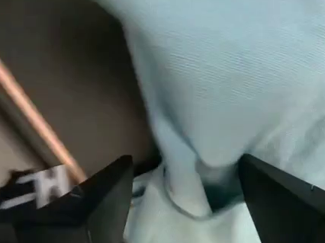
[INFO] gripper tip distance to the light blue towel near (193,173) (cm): 0.2
